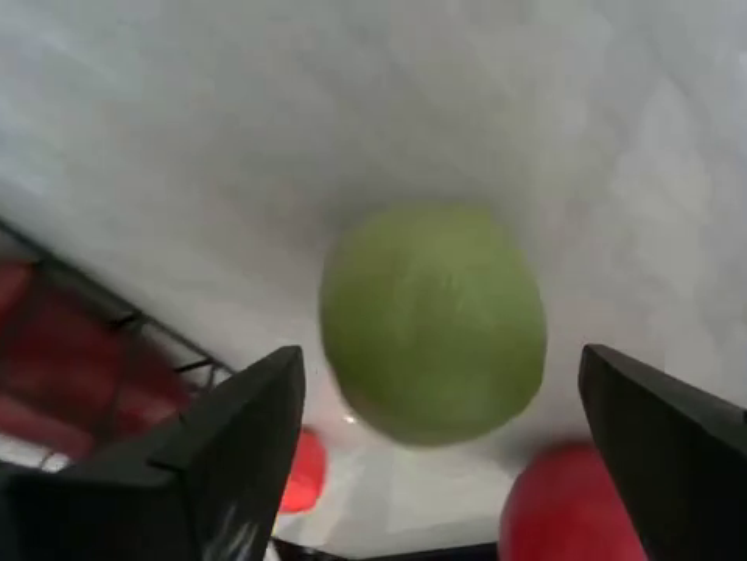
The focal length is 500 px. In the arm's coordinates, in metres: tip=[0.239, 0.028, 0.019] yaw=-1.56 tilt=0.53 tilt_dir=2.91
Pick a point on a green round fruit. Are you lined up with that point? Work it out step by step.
Green round fruit: pixel (433, 324)
Going straight down, the gripper lands at: (451, 290)
Offset right in the image ≈ -0.004 m
Offset up in the image ≈ 0.029 m, after correcting for the viewing angle (in raw pixels, the point is below the landing spot)
Image right, in the arm's axes = (cos(yaw), sin(yaw)) = (cos(-1.56), sin(-1.56)) = (0.011, -1.000)
Image up, in the arm's axes = (-sin(yaw), cos(yaw)) = (1.000, 0.011)
Move = offset right * image right + offset up * image up = -0.004 * (0.011, -1.000) + 0.029 * (1.000, 0.011) = (0.029, 0.004) m
New position = tip + move = (0.239, 0.028) + (0.029, 0.004) = (0.268, 0.032) m
Distance to move = sqrt(0.029^2 + 0.004^2) = 0.029 m
Lined up (within 0.02 m)? 0.029 >= 0.02, so no
